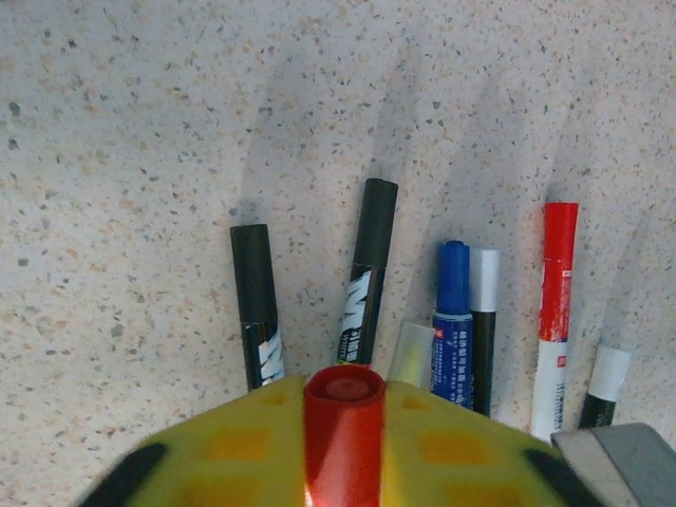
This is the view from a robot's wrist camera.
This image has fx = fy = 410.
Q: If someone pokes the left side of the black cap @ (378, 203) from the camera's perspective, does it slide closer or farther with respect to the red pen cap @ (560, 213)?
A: closer
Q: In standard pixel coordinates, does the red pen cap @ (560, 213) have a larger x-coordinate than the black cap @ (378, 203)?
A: yes
